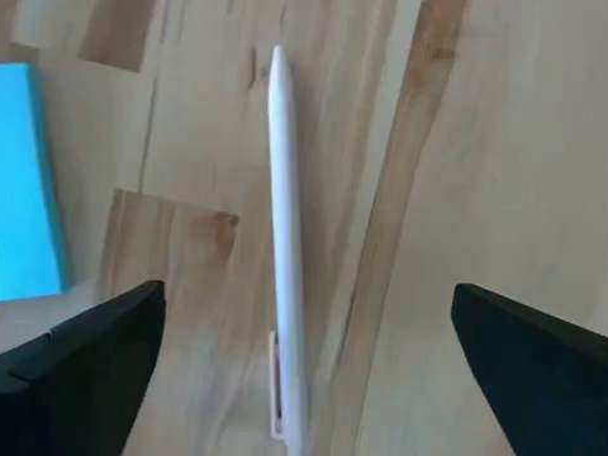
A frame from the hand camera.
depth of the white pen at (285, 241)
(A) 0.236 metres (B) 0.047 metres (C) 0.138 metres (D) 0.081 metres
(C)
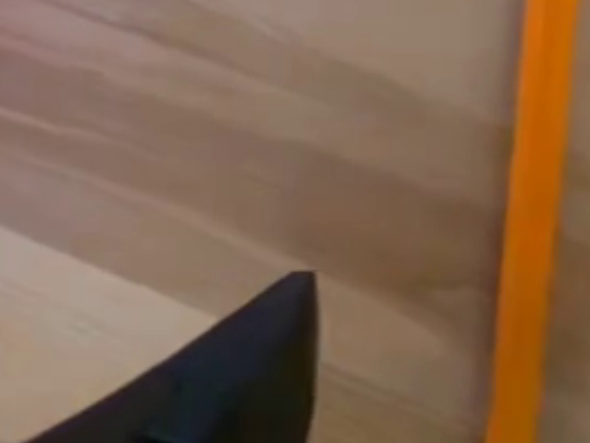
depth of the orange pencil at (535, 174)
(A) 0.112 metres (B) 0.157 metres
(A)
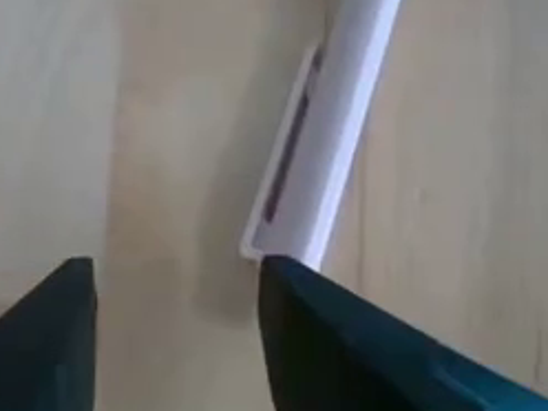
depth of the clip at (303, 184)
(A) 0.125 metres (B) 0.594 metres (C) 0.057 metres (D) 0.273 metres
(A)
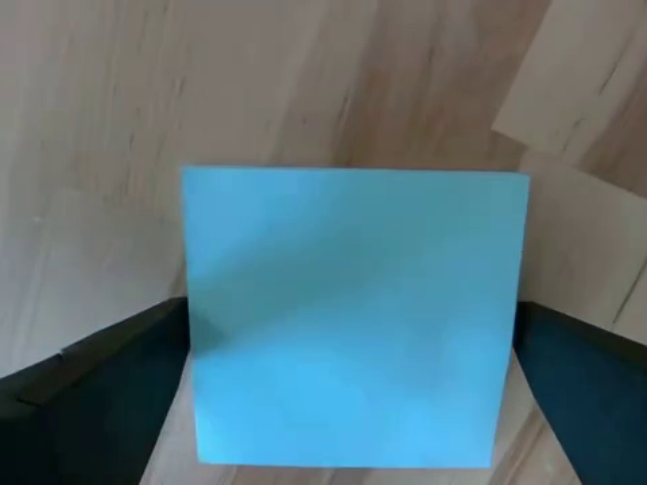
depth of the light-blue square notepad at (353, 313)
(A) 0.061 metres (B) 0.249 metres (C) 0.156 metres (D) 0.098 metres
(D)
